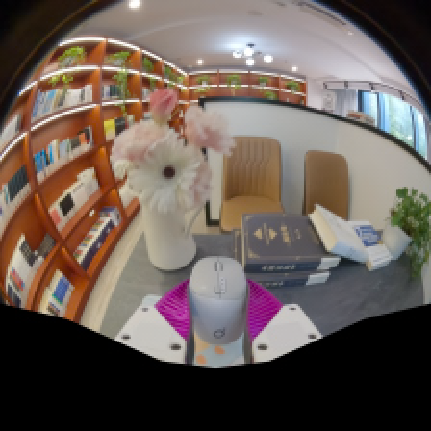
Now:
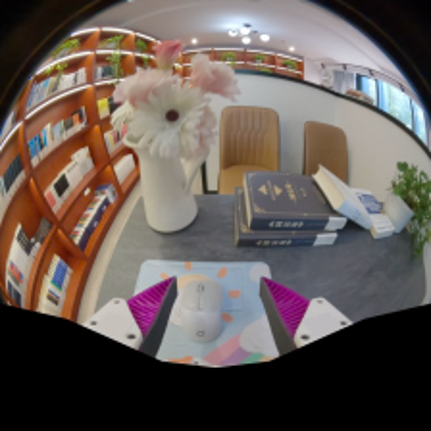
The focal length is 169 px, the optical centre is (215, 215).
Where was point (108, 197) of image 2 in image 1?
[112, 220]
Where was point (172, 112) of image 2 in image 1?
[168, 169]
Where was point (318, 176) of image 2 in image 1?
[314, 215]
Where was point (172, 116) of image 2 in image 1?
[168, 173]
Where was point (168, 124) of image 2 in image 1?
[165, 181]
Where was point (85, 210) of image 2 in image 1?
[89, 231]
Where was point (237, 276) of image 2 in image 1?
hidden
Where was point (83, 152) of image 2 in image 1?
[89, 173]
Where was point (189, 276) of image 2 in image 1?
hidden
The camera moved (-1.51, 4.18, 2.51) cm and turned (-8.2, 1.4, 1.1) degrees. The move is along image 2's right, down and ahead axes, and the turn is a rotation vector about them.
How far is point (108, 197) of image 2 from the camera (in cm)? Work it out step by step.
In image 1: (112, 220)
Lens distortion: too large to triangulate
Estimated depth ≈ 146.9 cm
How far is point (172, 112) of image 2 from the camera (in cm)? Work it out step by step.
In image 1: (168, 169)
Lens distortion: too large to triangulate
Estimated depth ≈ 19.5 cm
